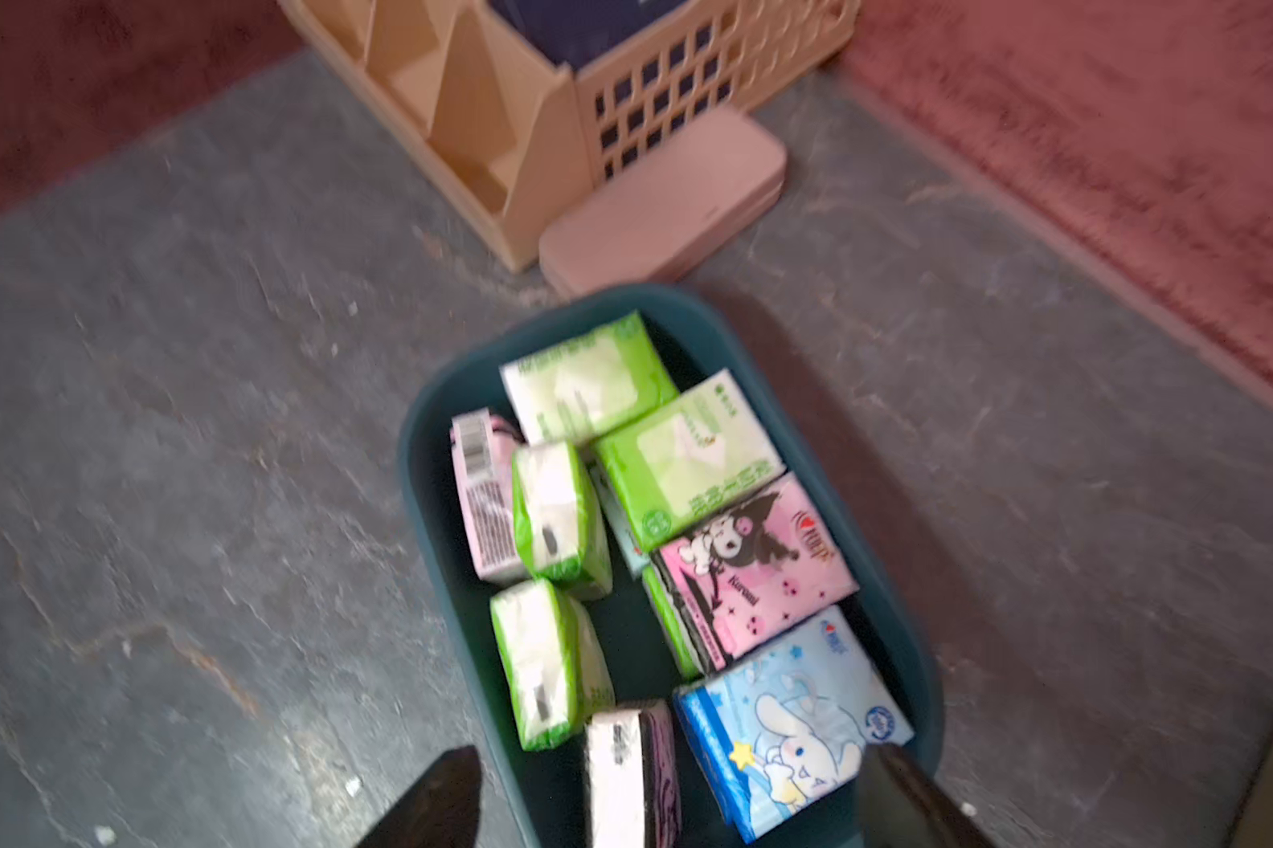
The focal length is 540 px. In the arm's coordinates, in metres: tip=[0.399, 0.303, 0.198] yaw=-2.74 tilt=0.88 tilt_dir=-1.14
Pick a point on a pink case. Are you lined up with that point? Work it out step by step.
Pink case: pixel (666, 198)
Going straight down, the gripper lands at: (676, 749)
Gap right in the image ≈ -0.006 m
Gap up in the image ≈ 0.285 m
Image right, in the arm's axes = (cos(yaw), sin(yaw)) = (cos(-2.74), sin(-2.74)) = (-0.920, -0.391)
Image up, in the arm's axes = (-sin(yaw), cos(yaw)) = (0.391, -0.920)
Move = gap right × image right + gap up × image up = -0.006 × (-0.920, -0.391) + 0.285 × (0.391, -0.920) = (0.117, -0.260) m
Target = tip + move = (0.399, 0.303) + (0.117, -0.260) = (0.516, 0.043) m
Distance to move = √(0.117² + (-0.260)²) = 0.285 m
Lined up (within 0.02 m)? 0.285 ≥ 0.02, so no
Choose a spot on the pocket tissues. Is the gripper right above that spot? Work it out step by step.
Pocket tissues: pixel (690, 491)
Going straight down, the gripper lands at: (676, 749)
Gap right in the image ≈ 0.007 m
Gap up in the image ≈ 0.096 m
Image right, in the arm's axes = (cos(yaw), sin(yaw)) = (cos(-2.74), sin(-2.74)) = (-0.920, -0.391)
Image up, in the arm's axes = (-sin(yaw), cos(yaw)) = (0.391, -0.920)
Move = gap right × image right + gap up × image up = 0.007 × (-0.920, -0.391) + 0.096 × (0.391, -0.920) = (0.031, -0.091) m
Target = tip + move = (0.399, 0.303) + (0.031, -0.091) = (0.430, 0.212) m
Distance to move = √(0.031² + (-0.091)²) = 0.096 m
Lined up (within 0.02 m)? 0.096 ≥ 0.02, so no
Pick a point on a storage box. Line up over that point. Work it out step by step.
Storage box: pixel (626, 299)
Going straight down, the gripper lands at: (676, 749)
Gap right in the image ≈ -0.024 m
Gap up in the image ≈ 0.189 m
Image right, in the arm's axes = (cos(yaw), sin(yaw)) = (cos(-2.74), sin(-2.74)) = (-0.920, -0.391)
Image up, in the arm's axes = (-sin(yaw), cos(yaw)) = (0.391, -0.920)
Move = gap right × image right + gap up × image up = -0.024 × (-0.920, -0.391) + 0.189 × (0.391, -0.920) = (0.096, -0.164) m
Target = tip + move = (0.399, 0.303) + (0.096, -0.164) = (0.495, 0.139) m
Distance to move = √(0.096² + (-0.164)²) = 0.190 m
Already lined up (within 0.02 m)? 0.190 ≥ 0.02, so no
